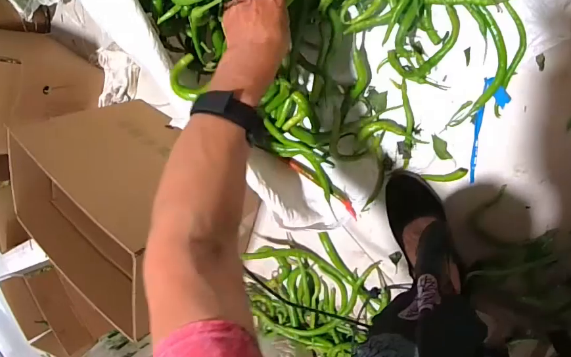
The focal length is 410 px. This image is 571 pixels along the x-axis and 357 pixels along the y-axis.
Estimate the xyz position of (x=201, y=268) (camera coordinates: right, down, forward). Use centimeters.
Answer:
(-6.4, 6.9, 29.6)

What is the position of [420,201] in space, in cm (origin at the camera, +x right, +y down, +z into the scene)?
(20.6, 4.0, 60.7)

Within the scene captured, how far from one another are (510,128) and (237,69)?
40.1 cm

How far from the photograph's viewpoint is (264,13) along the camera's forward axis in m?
0.411

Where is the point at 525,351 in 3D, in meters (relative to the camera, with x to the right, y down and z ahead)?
(0.396, 0.342, 0.595)

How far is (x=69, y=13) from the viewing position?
876 mm

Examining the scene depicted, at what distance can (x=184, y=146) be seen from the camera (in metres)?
0.340

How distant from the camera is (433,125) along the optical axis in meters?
0.560

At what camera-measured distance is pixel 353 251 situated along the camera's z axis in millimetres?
700

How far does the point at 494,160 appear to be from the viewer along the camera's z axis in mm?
546

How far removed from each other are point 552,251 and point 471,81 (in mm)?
309

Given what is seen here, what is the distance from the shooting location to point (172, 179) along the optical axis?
1.060 ft

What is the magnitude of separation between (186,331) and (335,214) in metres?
0.449

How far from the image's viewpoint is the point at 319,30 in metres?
0.552

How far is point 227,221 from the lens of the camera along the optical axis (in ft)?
1.079
